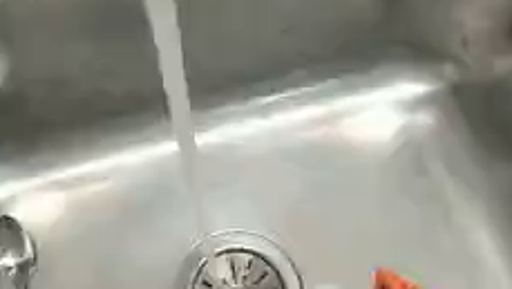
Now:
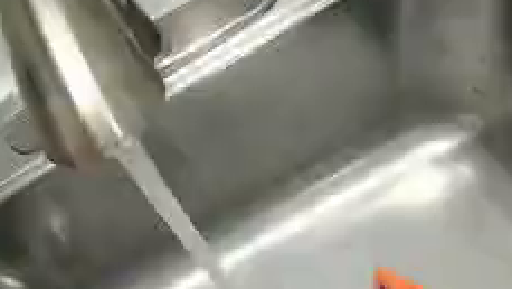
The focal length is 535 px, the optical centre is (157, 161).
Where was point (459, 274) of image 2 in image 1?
[387, 212]
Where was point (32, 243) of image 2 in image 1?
out of view
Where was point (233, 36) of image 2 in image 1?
out of view
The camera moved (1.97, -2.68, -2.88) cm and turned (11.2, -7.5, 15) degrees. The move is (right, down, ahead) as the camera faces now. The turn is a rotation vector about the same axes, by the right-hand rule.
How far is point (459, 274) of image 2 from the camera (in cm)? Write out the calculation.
In image 1: (387, 212)
Lens distortion: small
With the camera's turn undone = (387, 212) rotated by (-11.2, 7.5, -15) degrees = (504, 249)
Parallax in x = 504 - 459 = 45 px
Pixels from centre = 504 - 157 = 347 px
Depth = (focal length * move right - pixels from centre * move ahead) / parallax = (535 * 1.97 - 347 * (-2.88)) / 45 = (1053.95 - (-999.36)) / 45 = 2053.31 / 45 = 45.6 cm
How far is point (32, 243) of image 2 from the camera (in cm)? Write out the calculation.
In image 1: out of view, so can't triangulate
Depth by eye ~ 47.5 cm
